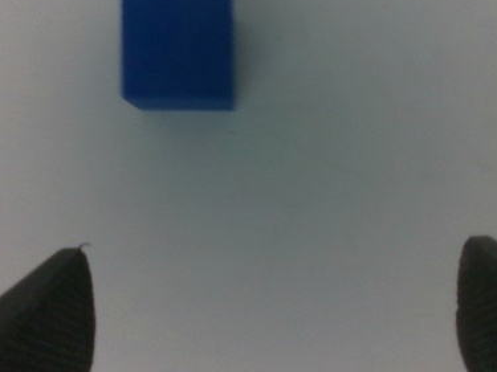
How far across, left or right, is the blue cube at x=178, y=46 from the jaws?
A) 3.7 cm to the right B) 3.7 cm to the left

B

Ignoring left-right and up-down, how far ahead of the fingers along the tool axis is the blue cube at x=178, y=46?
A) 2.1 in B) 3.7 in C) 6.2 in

C

